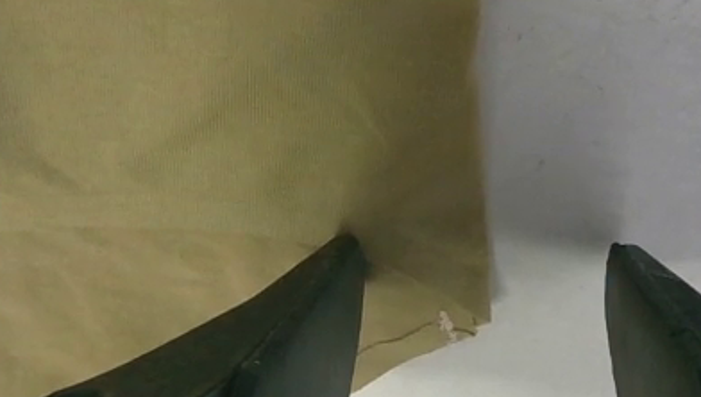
**Calculate the distance from the spot at x=405, y=151 to the spot at x=449, y=161. Use m. Leave out the unit.**
0.008

**Guess how far the spot at x=449, y=161 is from the lens. Use m. Leave out the unit.**
0.135

**How far back is the spot at x=63, y=346 relative to the spot at x=138, y=118, as seen by the camera? Use m. Leave out the unit.**
0.041

**Which of the spot at x=633, y=315 and the spot at x=660, y=226 is at the greater distance from the camera?**
spot at x=660, y=226

